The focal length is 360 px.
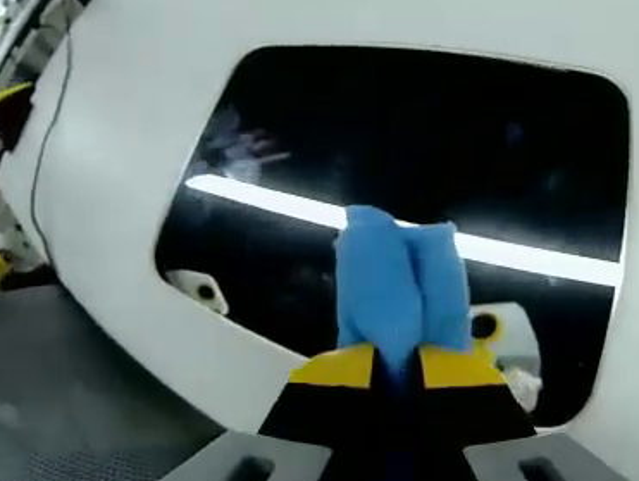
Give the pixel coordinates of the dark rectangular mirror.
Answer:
[426,157]

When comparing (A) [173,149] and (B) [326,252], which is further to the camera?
(A) [173,149]

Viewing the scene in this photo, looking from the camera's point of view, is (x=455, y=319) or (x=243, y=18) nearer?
(x=455, y=319)

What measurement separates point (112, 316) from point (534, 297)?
242 millimetres

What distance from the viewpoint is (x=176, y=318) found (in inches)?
7.42

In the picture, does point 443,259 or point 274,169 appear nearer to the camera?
point 443,259

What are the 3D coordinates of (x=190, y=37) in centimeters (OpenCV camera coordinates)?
(-11.9, -16.9, 26.6)

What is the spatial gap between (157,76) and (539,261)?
0.306 m

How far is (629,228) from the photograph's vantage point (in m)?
0.106

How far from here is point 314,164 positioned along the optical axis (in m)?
0.170

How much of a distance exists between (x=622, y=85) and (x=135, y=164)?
0.310 meters

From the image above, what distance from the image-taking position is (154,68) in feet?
0.907

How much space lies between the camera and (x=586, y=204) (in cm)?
11.3

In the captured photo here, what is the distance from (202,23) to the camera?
0.872ft

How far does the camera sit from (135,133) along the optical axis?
25.6 cm

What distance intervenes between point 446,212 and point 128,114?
27.3 cm

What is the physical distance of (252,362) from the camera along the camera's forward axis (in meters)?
0.161

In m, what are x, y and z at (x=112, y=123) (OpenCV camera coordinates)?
(-0.192, -0.096, 0.280)
